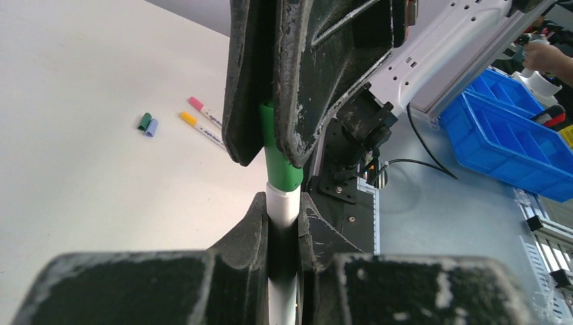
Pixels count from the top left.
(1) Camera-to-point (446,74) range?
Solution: around 71.9 cm
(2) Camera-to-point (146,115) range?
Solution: around 45.1 cm
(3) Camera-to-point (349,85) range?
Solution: around 11.6 cm
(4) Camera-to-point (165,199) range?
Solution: around 38.9 cm
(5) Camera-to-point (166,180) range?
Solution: around 40.7 cm
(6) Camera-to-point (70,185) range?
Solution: around 35.7 cm
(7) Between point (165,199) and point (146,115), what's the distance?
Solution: around 14.9 cm
